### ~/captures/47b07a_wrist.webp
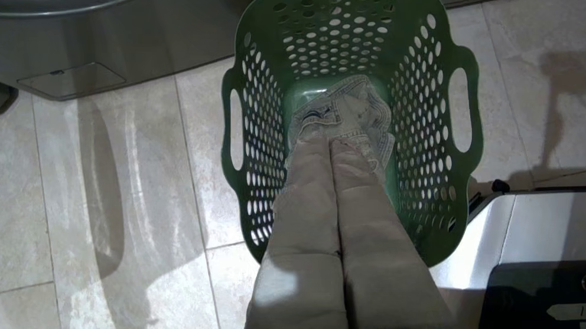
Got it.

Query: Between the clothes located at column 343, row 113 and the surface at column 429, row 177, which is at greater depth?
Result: The clothes located at column 343, row 113 is further.
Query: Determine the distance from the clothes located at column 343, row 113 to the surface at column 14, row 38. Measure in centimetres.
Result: About 52 cm apart.
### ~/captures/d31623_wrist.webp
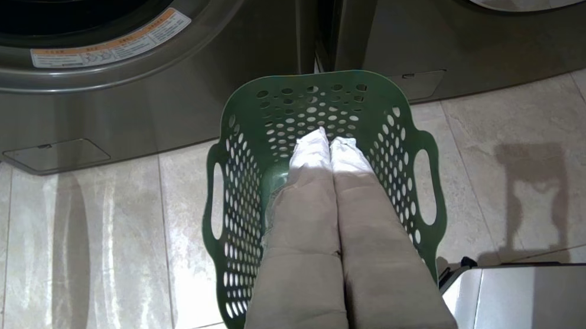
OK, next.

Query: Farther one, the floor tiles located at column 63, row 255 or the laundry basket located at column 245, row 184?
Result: The floor tiles is the farther one.
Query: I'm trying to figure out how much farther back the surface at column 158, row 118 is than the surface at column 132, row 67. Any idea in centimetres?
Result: It's 14 cm deeper.
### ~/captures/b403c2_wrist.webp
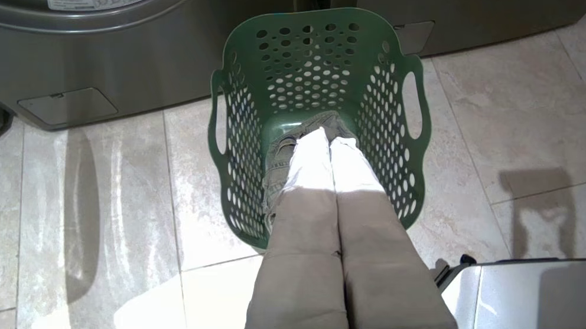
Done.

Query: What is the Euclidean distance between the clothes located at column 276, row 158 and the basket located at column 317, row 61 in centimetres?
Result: About 20 cm, straight-line.
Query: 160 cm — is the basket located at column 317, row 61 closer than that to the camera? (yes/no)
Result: Yes
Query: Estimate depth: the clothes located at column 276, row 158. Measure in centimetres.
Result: 76 cm from the camera.
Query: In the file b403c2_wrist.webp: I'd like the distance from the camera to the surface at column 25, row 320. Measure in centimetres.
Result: Roughly 74 cm.
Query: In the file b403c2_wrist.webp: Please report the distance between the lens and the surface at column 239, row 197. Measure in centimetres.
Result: 61 cm.
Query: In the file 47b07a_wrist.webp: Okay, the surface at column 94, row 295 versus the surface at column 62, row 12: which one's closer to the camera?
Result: The surface at column 62, row 12 is in front.
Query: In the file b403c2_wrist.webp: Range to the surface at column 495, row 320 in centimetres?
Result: It's 50 cm away.
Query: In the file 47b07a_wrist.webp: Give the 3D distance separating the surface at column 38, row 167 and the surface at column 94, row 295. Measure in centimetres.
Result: The distance is about 30 cm.
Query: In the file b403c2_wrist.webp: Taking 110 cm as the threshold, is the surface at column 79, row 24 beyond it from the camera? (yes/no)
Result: No
